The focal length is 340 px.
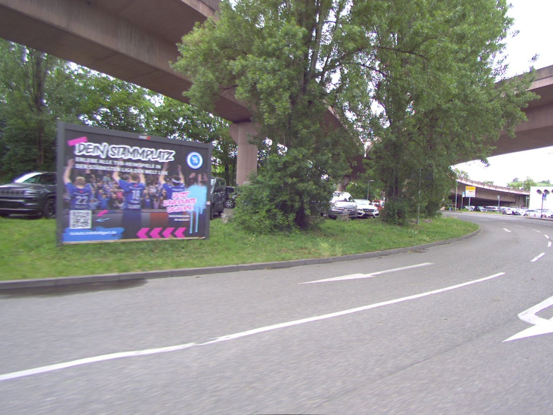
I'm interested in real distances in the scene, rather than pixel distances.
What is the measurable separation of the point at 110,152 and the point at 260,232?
513 cm

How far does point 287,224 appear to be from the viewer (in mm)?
12634

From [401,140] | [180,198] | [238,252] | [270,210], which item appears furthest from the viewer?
[401,140]

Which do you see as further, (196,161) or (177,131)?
(177,131)

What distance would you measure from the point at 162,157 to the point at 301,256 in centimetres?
459

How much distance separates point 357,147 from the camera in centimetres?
1232

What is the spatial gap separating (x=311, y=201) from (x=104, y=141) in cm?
728

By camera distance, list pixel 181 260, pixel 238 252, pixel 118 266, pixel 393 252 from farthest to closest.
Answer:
pixel 393 252, pixel 238 252, pixel 181 260, pixel 118 266

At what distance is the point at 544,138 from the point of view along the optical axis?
114 ft

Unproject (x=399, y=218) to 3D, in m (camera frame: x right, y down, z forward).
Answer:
(6.90, 0.59, 18.77)

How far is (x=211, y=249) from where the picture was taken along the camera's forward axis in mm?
9455

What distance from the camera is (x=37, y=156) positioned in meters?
28.2

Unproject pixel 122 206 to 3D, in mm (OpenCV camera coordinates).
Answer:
(-3955, -22, 8913)

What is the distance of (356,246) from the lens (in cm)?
1120

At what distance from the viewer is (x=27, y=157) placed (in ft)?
90.1

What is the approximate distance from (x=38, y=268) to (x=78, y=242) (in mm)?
1985

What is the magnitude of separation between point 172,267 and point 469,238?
50.2 ft

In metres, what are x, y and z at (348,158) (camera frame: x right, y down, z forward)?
(2.57, -1.67, 12.11)

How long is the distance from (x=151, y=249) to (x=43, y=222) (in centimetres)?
401

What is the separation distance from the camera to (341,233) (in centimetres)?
1396

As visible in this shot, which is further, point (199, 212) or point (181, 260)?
point (199, 212)

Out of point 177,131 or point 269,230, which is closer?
point 269,230

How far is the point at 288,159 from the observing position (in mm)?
11155
